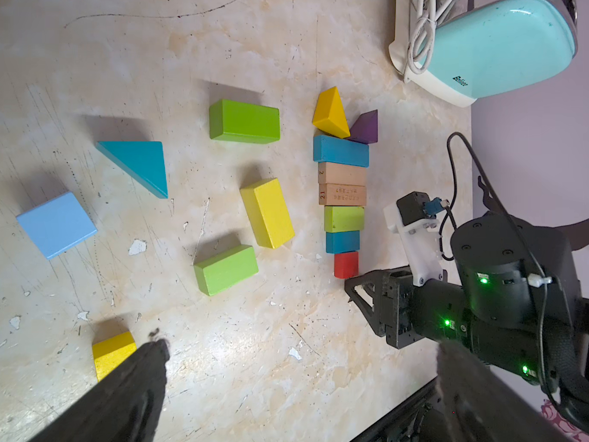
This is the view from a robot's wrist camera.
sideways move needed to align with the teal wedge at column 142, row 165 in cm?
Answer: 11.1 left
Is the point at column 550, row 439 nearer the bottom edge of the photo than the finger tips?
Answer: yes
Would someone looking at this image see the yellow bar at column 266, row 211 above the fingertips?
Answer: yes
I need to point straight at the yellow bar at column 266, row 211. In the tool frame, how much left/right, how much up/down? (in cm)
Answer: 2.8 left and 4.9 down
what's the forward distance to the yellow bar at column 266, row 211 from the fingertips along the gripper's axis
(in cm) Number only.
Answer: 17.6
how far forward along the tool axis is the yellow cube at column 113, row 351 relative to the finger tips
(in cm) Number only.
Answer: 7.1
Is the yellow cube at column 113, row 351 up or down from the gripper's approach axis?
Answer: down
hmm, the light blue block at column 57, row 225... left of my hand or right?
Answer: left
